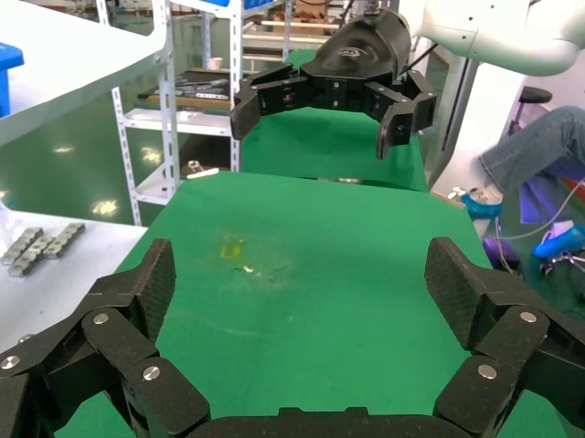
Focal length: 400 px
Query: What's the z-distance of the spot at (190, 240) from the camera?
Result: 64.9 centimetres.
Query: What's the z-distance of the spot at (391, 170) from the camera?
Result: 136.7 centimetres.
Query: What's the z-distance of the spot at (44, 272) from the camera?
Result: 71.0 centimetres.
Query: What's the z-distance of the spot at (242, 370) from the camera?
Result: 45.5 centimetres.
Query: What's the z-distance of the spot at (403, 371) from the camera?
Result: 47.7 centimetres.
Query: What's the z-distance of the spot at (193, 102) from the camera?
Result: 147.5 centimetres.
